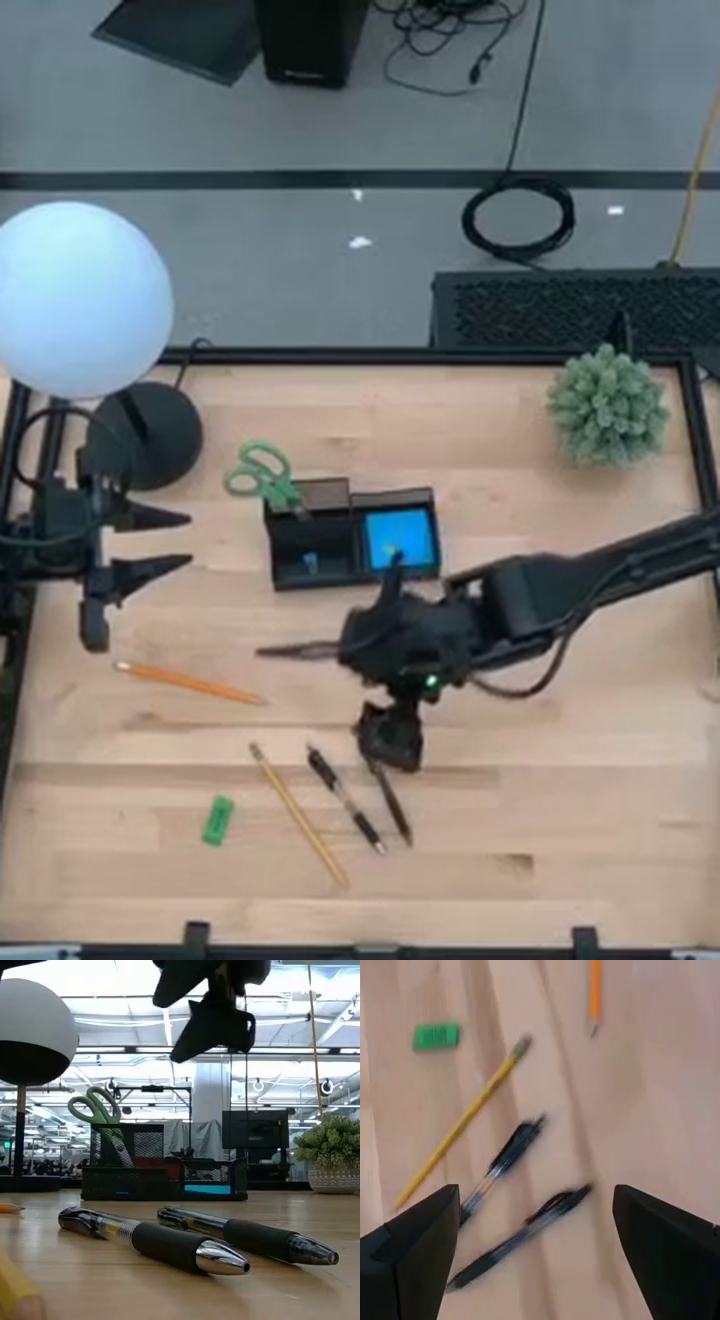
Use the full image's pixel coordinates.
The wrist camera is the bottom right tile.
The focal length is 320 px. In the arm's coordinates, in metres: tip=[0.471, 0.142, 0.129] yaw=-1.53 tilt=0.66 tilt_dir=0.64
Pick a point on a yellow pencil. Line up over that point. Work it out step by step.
Yellow pencil: pixel (463, 1125)
Where the gripper would land: (592, 1196)
Offset right in the picture ~ -0.101 m
Offset up in the picture ~ 0.058 m
Picture right, in the arm's axes = (cos(yaw), sin(yaw)) = (cos(-1.53), sin(-1.53)) = (0.041, -0.999)
Picture up, in the arm's axes = (-sin(yaw), cos(yaw)) = (0.999, 0.041)
Move = offset right * picture right + offset up * picture up = -0.101 * (0.041, -0.999) + 0.058 * (0.999, 0.041) = (0.054, 0.103) m
New position = tip + move = (0.471, 0.142) + (0.054, 0.103) = (0.525, 0.245) m
Length of the move = sqrt(0.054**2 + 0.103**2) = 0.116 m
Already lined up (within 0.02 m)? 0.116 >= 0.02, so no
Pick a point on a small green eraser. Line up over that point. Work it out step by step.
Small green eraser: pixel (435, 1036)
Where the gripper would land: (592, 1196)
Offset right in the picture ~ -0.126 m
Offset up in the picture ~ 0.139 m
Picture right, in the arm's axes = (cos(yaw), sin(yaw)) = (cos(-1.53), sin(-1.53)) = (0.041, -0.999)
Picture up, in the arm's axes = (-sin(yaw), cos(yaw)) = (0.999, 0.041)
Move = offset right * picture right + offset up * picture up = -0.126 * (0.041, -0.999) + 0.139 * (0.999, 0.041) = (0.134, 0.132) m
New position = tip + move = (0.471, 0.142) + (0.134, 0.132) = (0.605, 0.274) m
Length of the move = sqrt(0.134**2 + 0.132**2) = 0.188 m
Already lined up (within 0.02 m)? 0.188 >= 0.02, so no
